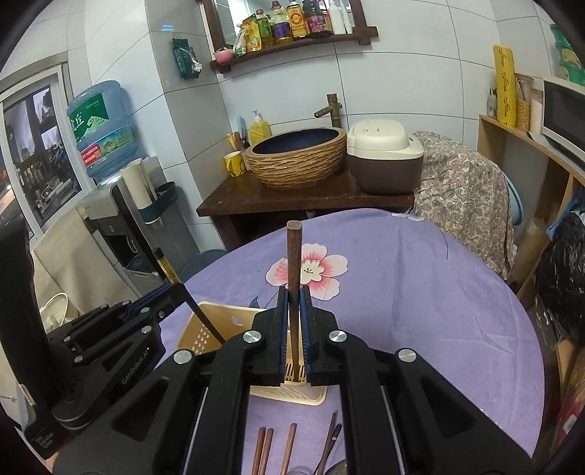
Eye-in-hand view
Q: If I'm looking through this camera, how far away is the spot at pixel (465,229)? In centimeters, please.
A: 57.7
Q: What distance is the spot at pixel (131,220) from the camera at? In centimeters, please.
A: 68.5
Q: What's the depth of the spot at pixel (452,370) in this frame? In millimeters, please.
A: 221
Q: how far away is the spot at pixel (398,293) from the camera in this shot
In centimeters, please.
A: 35.3
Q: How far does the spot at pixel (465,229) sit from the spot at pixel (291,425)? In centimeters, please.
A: 72.1
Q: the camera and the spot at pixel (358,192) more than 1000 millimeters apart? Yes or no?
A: No.
